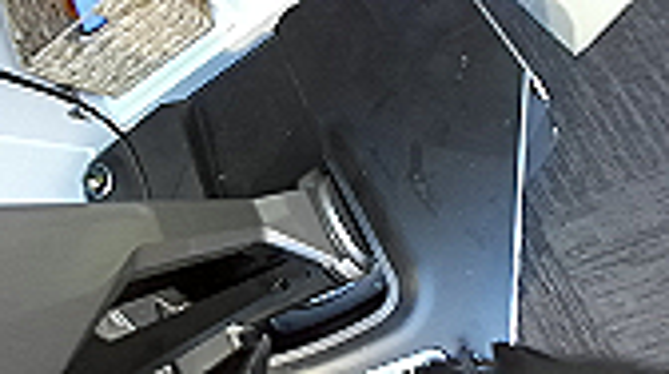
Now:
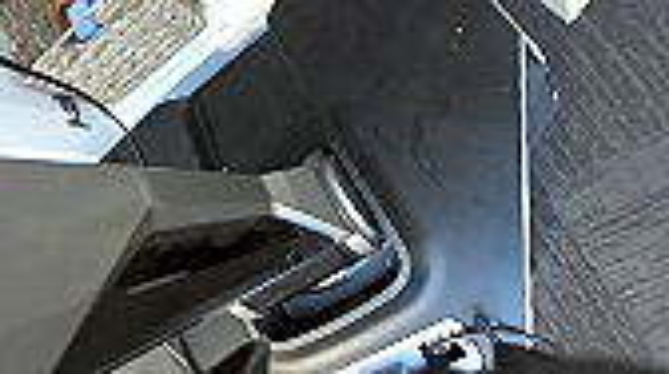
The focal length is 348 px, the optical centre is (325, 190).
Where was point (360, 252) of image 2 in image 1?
[348, 276]
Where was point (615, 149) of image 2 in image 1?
[611, 183]
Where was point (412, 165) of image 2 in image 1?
[407, 191]
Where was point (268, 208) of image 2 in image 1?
[259, 235]
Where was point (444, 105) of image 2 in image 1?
[443, 134]
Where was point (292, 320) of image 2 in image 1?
[279, 335]
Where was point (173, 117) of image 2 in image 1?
[173, 117]
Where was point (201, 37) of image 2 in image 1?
[208, 37]
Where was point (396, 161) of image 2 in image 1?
[392, 185]
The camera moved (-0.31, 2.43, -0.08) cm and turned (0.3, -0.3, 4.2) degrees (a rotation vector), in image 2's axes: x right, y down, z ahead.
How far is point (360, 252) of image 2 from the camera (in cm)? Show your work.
Same point in image 1: (348, 276)
Lens distortion: small
With the camera's turn undone = (348, 276) rotated by (-0.3, 0.3, -4.2) degrees = (356, 276)
Disparity in y = 276 - 252 = 24 px
Pixels from centre = 276 - 190 = 86 px
Depth = (focal length * move down - pixels from centre * move ahead) / disparity = (348 * 2.43 - 86 * (-0.08)) / 24 = (845.64 - (-6.88)) / 24 = 852.52 / 24 = 35.5 cm
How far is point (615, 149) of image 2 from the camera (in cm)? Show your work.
Same point in image 1: (611, 183)
Lens distortion: small
With the camera's turn undone = (611, 183) rotated by (-0.3, 0.3, -4.2) degrees = (613, 164)
Disparity in y = 164 - 149 = 15 px
Pixels from centre = 164 - 190 = -26 px
Depth = (focal length * move down - pixels from centre * move ahead) / disparity = (348 * 2.43 - (-26) * (-0.08)) / 15 = (845.64 - 2.08) / 15 = 843.56 / 15 = 56.2 cm
